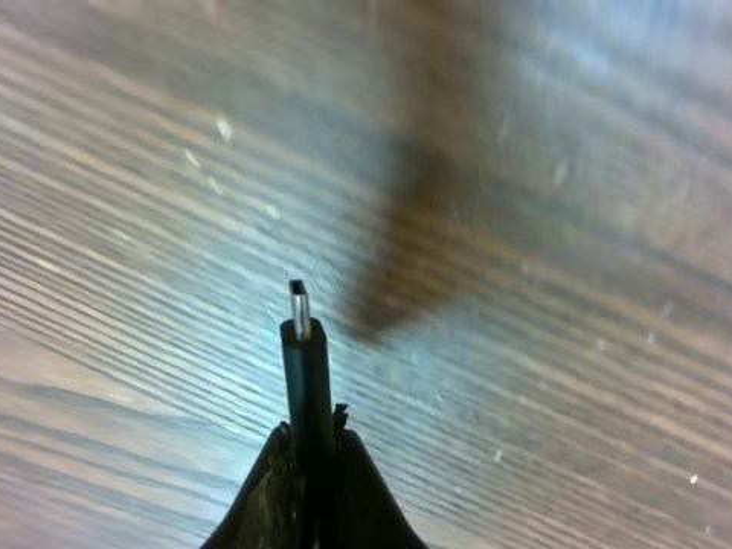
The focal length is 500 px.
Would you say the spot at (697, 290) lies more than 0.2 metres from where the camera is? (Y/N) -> N
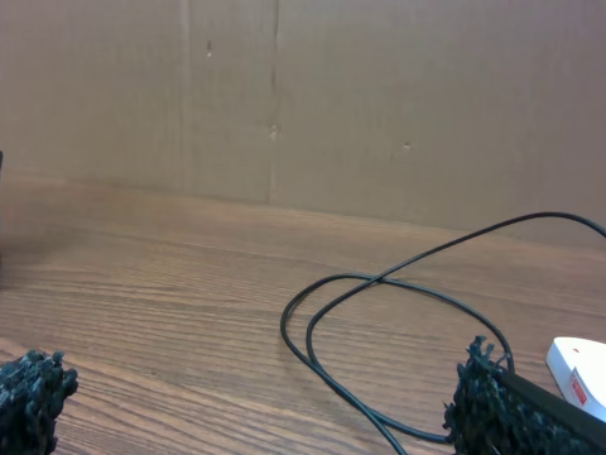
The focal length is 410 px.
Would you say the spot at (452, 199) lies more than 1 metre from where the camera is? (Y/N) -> N
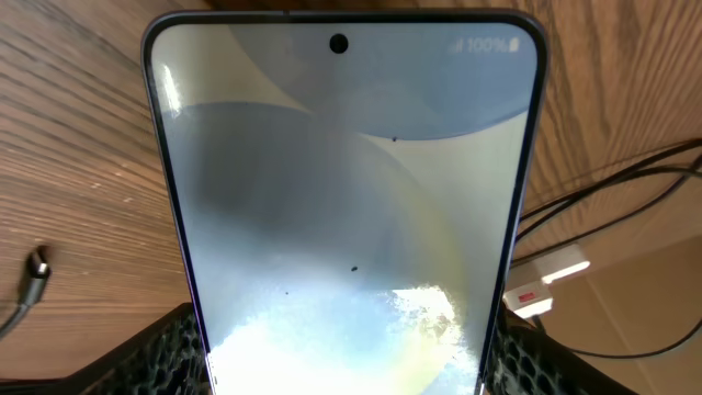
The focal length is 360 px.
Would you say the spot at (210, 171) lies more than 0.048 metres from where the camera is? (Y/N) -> Y
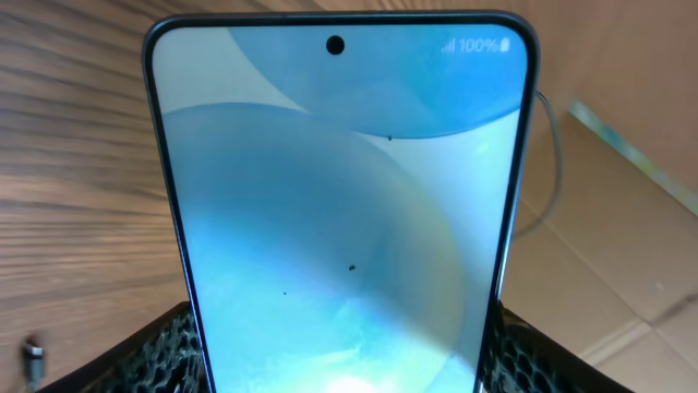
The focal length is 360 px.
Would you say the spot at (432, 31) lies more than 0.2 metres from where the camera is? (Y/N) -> N
